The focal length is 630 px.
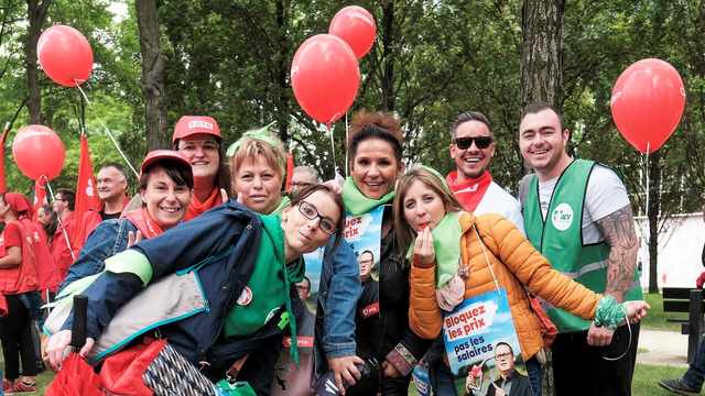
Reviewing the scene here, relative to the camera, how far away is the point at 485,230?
10.4 feet

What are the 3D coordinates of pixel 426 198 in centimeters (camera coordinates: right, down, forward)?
(38, 0, 322)

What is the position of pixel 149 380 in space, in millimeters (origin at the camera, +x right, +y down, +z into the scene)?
(-730, 654, 2264)

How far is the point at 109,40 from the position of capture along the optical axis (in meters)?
18.8

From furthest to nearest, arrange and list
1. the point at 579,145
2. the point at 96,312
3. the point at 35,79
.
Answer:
the point at 579,145 > the point at 35,79 > the point at 96,312

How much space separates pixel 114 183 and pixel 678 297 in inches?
383

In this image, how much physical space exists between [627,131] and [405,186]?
8.39 ft

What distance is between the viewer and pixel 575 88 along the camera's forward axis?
55.5ft

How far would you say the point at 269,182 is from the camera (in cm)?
324

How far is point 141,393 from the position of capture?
225 centimetres

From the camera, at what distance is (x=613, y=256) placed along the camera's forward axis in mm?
3613

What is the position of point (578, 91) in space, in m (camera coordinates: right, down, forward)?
(6.11, -2.87, 17.03)

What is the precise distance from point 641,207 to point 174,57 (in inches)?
885

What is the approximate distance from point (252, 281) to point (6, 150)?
78.3ft

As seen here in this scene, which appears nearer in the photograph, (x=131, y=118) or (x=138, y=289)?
(x=138, y=289)

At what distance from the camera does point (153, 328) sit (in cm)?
235

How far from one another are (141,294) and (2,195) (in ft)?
21.5

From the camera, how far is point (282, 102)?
1543cm

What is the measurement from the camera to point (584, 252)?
3.77 meters

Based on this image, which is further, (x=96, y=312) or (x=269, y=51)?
(x=269, y=51)

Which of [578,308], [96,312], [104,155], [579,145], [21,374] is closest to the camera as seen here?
[96,312]

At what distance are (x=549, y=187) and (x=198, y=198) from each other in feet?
7.03

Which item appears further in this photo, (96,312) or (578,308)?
(578,308)
